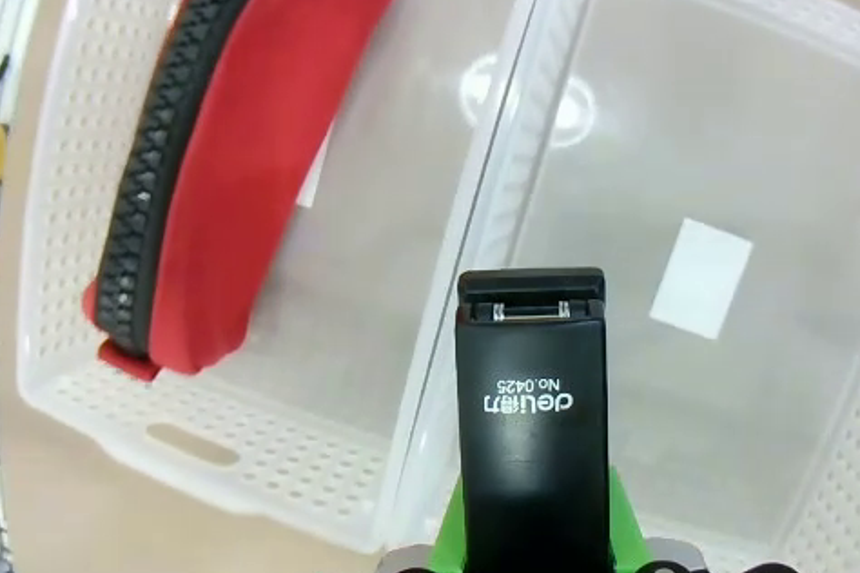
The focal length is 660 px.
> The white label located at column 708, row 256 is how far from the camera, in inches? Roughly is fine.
12 in
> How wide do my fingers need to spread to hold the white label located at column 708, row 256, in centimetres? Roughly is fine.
4 cm
